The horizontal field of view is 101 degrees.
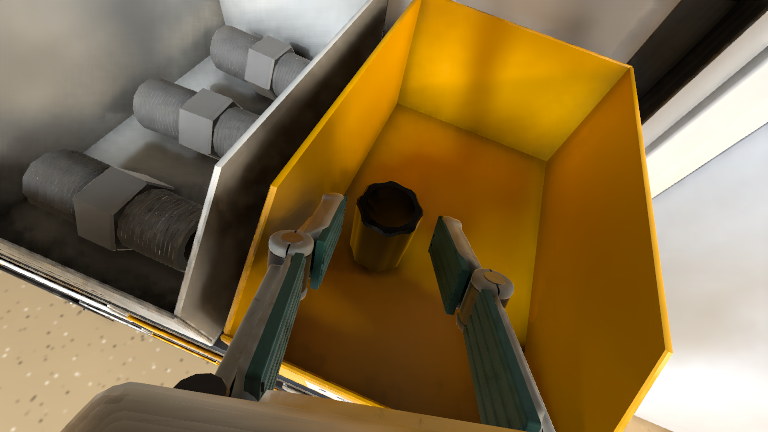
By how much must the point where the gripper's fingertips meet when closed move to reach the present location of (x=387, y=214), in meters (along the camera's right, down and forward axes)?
(0.000, -0.013, 0.060)

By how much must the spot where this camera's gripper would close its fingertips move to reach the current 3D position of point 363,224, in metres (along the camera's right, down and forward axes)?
(-0.015, -0.007, 0.017)

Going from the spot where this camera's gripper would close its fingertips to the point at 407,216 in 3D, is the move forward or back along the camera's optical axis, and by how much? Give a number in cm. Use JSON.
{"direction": "forward", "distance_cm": 4.3}

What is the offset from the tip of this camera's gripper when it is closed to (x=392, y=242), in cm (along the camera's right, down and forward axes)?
(0.3, 0.4, 2.3)

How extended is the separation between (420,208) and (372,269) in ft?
0.20

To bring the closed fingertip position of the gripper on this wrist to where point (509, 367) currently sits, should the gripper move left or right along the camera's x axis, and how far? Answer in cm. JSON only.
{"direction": "right", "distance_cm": 3.2}

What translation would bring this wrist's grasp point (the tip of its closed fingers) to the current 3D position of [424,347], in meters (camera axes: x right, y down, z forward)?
(0.024, 0.074, 0.039)

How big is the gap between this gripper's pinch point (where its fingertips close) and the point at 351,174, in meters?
0.10

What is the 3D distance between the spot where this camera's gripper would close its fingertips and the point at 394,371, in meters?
0.09

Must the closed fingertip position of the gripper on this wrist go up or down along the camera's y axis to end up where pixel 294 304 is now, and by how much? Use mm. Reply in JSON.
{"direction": "down", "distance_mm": 18}

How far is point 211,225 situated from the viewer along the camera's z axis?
14.2cm

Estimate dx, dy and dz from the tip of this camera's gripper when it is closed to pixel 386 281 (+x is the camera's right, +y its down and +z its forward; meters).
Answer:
(-0.001, 0.035, 0.058)

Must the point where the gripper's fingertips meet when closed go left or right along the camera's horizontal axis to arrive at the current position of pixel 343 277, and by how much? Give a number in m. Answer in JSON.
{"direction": "left", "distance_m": 0.031}

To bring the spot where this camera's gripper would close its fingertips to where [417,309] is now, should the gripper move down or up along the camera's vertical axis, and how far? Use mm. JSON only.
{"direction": "down", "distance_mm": 53}

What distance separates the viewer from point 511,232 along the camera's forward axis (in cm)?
27.2

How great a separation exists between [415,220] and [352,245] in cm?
6.1

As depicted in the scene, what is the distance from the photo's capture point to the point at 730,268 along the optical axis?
1.398 feet

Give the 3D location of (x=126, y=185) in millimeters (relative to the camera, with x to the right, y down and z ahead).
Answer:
(-151, -18, 188)

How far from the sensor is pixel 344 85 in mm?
240

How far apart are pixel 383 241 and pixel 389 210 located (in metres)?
0.04
